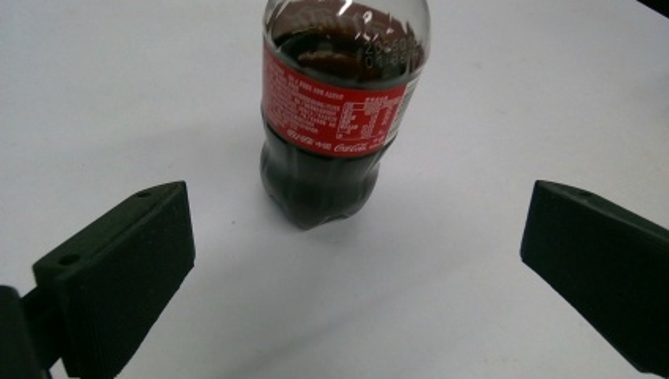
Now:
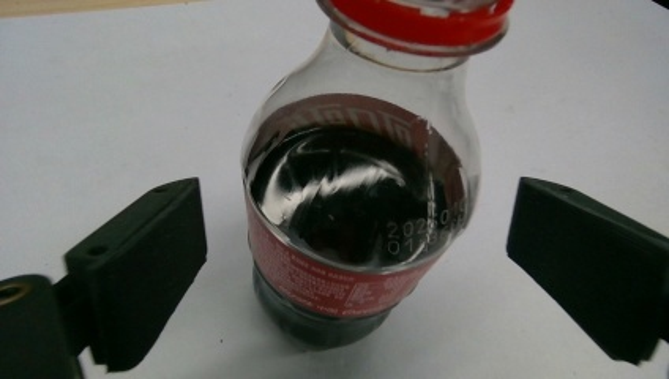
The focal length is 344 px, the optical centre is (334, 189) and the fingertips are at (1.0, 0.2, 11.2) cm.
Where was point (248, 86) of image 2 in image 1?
[248, 38]
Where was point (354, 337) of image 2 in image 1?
[344, 200]
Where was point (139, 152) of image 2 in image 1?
[154, 86]
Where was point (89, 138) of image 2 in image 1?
[109, 73]
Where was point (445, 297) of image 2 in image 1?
[417, 198]
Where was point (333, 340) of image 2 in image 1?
[327, 198]
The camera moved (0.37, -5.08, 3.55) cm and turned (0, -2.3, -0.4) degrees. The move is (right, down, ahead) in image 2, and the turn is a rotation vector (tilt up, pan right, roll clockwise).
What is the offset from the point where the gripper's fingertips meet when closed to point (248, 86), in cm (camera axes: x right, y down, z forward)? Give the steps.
Match in image 1: (248, 38)
Lens distortion: small
Without the rotation = (248, 38) rotated by (0, 2.3, 0.4) degrees = (264, 39)
Disparity in y = 39 - 86 = -47 px
Pixels from centre = 39 - 189 = -150 px
Depth = (focal length * move down - pixels from centre * move ahead) / disparity = (344 * (-5.08) - (-150) * 3.55) / (-47) = (-1747.52 - (-532.5)) / (-47) = -1215.02 / (-47) = 25.9 cm
Right of the camera ~ -6.6 cm
Down from the camera ~ -7.9 cm
Offset = (right, down, depth) - fingertips = (-6.6, -7.9, 25.9) - (1.0, 0.2, 11.2) = (-7.6, -8.1, 14.7) cm
If I closed now, would that point be between the fingertips? no
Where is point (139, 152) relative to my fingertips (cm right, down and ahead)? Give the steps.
Match in image 1: (154, 86)
Lens distortion: small
Without the rotation = (154, 86) rotated by (0, 2.3, 0.4) degrees = (172, 87)
Disparity in y = 87 - 152 = -65 px
Pixels from centre = 87 - 189 = -102 px
Depth = (focal length * move down - pixels from centre * move ahead) / disparity = (344 * (-5.08) - (-102) * 3.55) / (-65) = (-1747.52 - (-362.1)) / (-65) = -1385.42 / (-65) = 21.3 cm
Right of the camera ~ -12.2 cm
Down from the camera ~ -2.4 cm
Offset = (right, down, depth) - fingertips = (-12.2, -2.4, 21.3) - (1.0, 0.2, 11.2) = (-13.2, -2.6, 10.1) cm
If I closed now, would that point be between the fingertips? no
